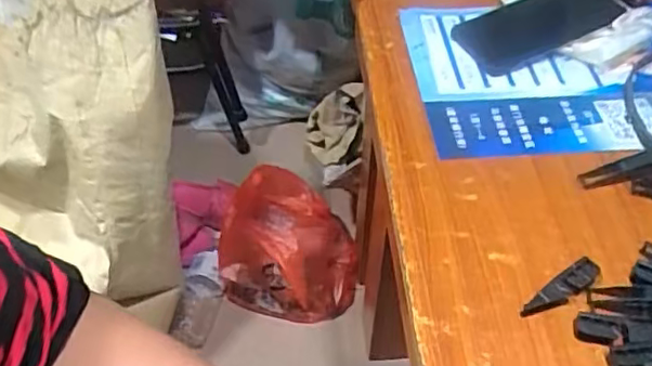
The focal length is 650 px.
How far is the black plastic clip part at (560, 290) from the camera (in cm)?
43.9
